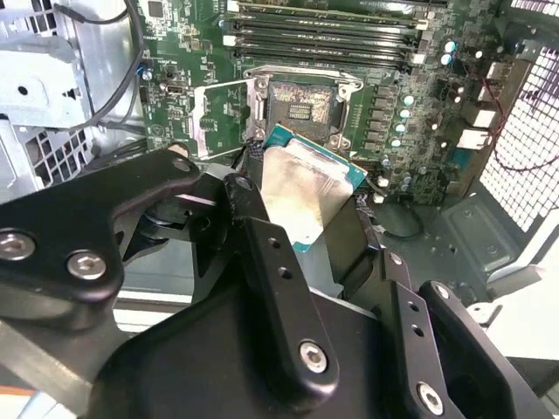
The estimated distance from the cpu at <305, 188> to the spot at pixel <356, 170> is 23 millimeters.
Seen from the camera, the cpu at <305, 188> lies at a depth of 147 millimeters.
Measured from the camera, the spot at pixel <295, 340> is 63 millimeters away.
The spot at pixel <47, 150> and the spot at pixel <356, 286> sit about 280 millimeters from each other.
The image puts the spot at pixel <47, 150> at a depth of 282 millimeters.
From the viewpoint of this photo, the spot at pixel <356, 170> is 145 millimeters away.
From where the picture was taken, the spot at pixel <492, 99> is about 284 millimeters away.
